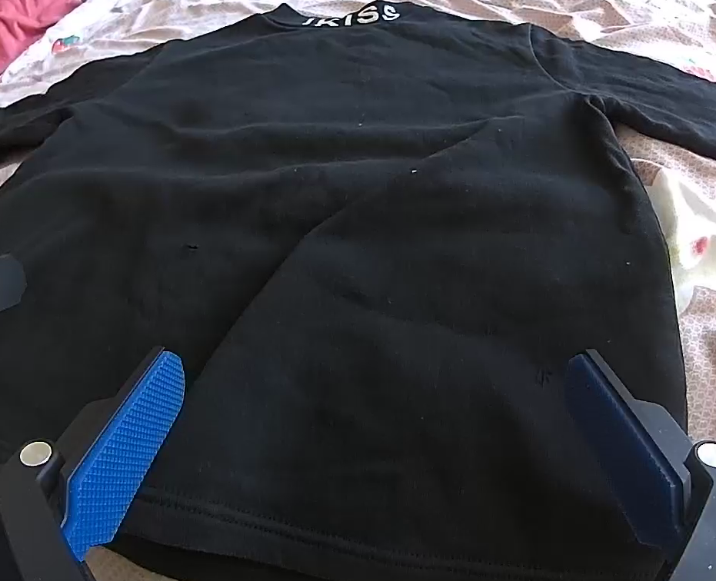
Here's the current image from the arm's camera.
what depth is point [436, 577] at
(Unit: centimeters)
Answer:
14.2
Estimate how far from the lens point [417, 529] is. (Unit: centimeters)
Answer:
15.1
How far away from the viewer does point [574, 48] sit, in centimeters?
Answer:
32.1
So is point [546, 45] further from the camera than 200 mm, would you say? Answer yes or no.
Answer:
yes
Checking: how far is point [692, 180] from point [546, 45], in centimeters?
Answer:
17.5
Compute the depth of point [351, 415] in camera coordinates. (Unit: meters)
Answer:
0.172
